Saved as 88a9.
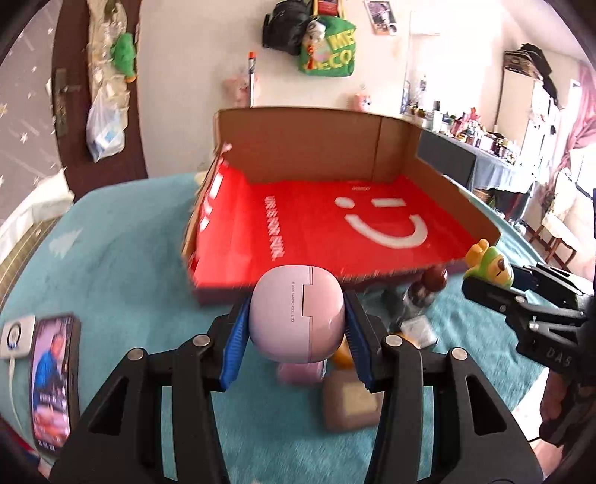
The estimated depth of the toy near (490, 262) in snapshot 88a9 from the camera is 12.2 cm.
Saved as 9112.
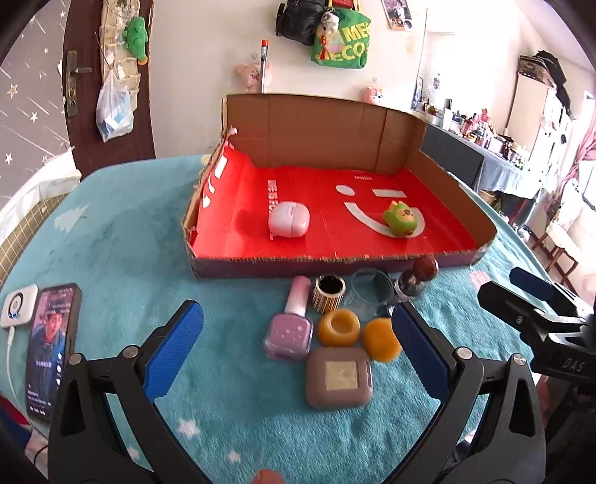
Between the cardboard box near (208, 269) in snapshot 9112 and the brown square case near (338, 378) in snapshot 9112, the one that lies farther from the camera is the cardboard box.
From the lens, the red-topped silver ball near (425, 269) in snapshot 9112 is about 18.8 cm away.
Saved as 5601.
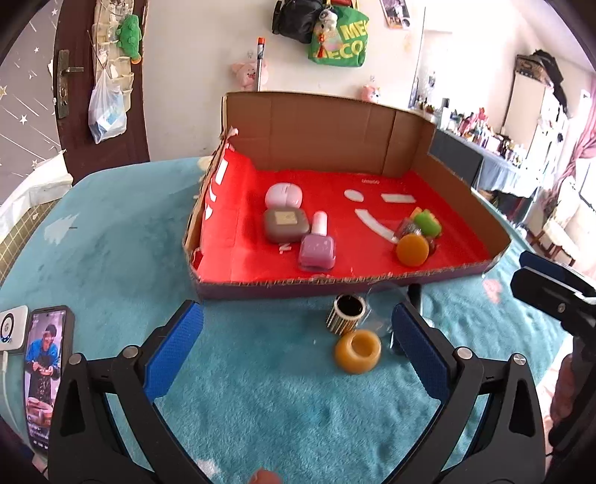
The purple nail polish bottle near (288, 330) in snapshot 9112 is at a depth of 16.4 cm.
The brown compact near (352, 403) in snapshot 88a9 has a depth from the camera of 12.2 cm.
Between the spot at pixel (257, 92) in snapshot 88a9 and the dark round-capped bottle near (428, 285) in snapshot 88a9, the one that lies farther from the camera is the spot at pixel (257, 92) in snapshot 88a9.
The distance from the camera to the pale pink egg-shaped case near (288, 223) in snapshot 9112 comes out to 25.0 cm.
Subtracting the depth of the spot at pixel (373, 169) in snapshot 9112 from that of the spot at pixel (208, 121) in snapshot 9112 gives 79.8 cm.
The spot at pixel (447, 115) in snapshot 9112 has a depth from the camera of 123.4 cm.
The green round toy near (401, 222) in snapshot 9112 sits 27.0 cm from the camera.
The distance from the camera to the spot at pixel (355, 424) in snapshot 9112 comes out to 12.3 cm.
